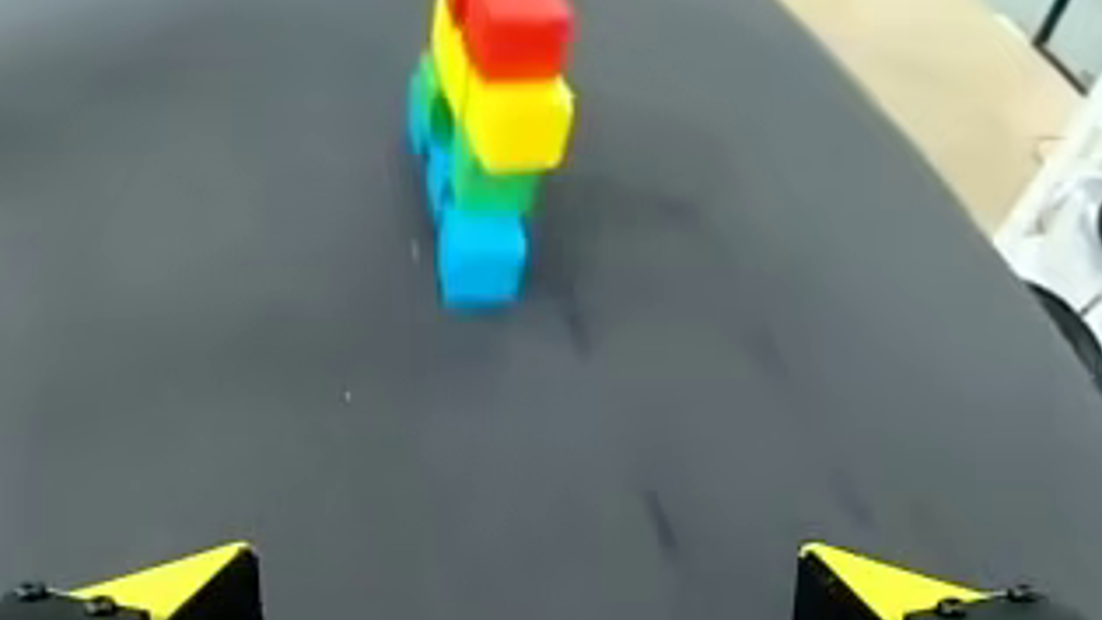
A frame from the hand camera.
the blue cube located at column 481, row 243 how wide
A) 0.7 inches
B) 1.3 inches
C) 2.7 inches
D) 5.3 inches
B
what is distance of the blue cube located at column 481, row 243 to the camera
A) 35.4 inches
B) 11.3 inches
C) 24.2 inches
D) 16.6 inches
B
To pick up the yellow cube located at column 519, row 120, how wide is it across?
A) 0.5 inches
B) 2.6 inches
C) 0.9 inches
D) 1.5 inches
D
